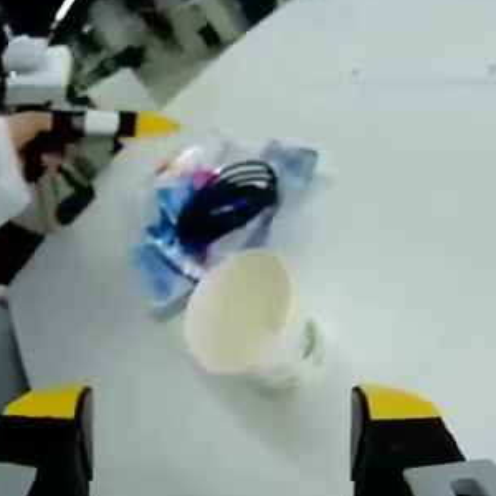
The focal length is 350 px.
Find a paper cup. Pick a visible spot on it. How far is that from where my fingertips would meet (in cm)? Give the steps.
Where the fingertips would meet: pixel (242, 376), depth ≈ 12.8 cm
Paper cup: pixel (250, 329), depth ≈ 19.0 cm
Ahead = object depth - fingertip depth = 19.0 - 12.8 = 6.2 cm
Right of the fingertips ≈ 0.9 cm
Down from the fingertips ≈ -0.1 cm
Straight-line distance = sqrt(ahead^2 + right^2 + down^2) = sqrt(6.2^2 + 0.9^2 + (-0.1)^2) = 6.3 cm
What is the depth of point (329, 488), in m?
0.152
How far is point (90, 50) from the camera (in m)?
4.307
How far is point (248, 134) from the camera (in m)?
0.470
